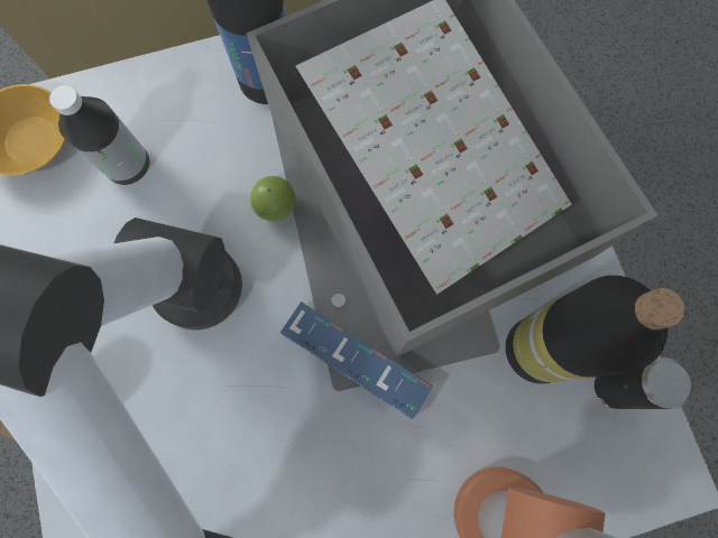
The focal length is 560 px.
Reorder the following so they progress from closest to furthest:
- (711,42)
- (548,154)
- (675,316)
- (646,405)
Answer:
1. (675,316)
2. (646,405)
3. (548,154)
4. (711,42)

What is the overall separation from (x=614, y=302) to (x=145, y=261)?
41.5 cm

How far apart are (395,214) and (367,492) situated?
1.125 feet

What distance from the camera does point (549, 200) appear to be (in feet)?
2.192

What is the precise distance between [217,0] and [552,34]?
1.354m

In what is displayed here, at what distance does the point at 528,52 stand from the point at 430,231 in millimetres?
250

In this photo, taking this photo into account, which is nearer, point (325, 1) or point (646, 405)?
point (646, 405)

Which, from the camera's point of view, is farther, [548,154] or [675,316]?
[548,154]

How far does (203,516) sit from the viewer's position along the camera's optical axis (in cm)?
67.9

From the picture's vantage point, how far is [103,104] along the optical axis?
26.55 inches

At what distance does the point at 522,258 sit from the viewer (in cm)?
75.1

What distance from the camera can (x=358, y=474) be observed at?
69.0 centimetres

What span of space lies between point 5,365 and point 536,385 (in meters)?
0.590

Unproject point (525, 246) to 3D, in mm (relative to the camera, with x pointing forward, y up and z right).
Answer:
(756, 31, 226)

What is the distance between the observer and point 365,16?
2.319 ft

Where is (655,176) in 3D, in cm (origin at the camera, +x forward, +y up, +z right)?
(156.0, 25.9, 83.0)

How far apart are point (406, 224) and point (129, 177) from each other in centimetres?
40.6

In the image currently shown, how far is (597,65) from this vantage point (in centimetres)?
164.7

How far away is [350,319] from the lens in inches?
28.96

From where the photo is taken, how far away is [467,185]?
64.5cm

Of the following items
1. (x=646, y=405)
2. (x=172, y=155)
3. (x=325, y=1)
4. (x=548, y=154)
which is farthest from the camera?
(x=172, y=155)

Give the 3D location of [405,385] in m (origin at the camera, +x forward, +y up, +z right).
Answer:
(0.679, -0.141, 0.057)

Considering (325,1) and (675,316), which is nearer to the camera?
(675,316)
